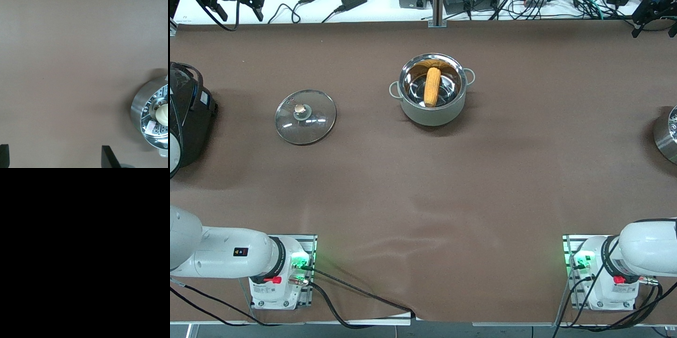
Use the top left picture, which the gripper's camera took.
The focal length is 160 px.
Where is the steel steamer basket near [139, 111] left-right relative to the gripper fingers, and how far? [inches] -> Right: 9.5 inches
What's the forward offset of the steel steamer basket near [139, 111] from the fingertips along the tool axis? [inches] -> Roughly 12.8 inches
